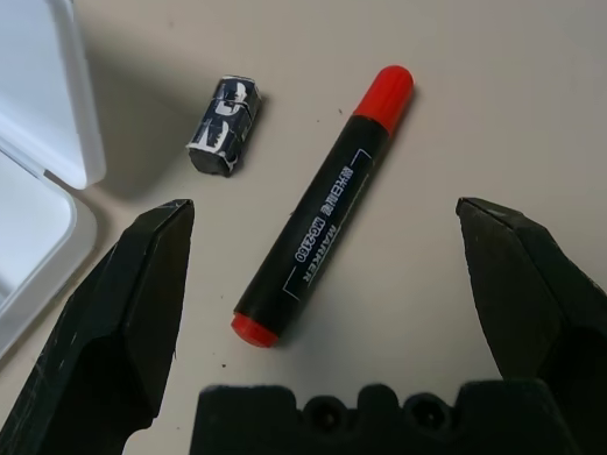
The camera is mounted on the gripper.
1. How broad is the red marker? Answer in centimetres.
1.9 centimetres.
